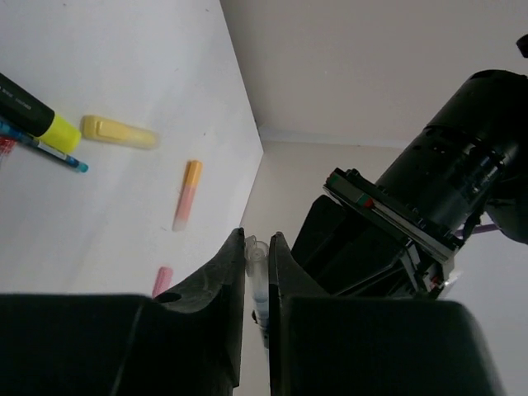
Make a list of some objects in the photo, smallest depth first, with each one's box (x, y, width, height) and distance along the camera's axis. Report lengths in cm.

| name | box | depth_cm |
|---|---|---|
| yellow highlighter | [0, 73, 81, 80] | 24.8 |
| blue pen | [0, 120, 88, 52] | 24.8 |
| yellow highlighter | [82, 116, 77, 33] | 32.2 |
| pink eraser | [152, 266, 21, 32] | 50.6 |
| yellow highlighter | [172, 160, 31, 72] | 52.9 |

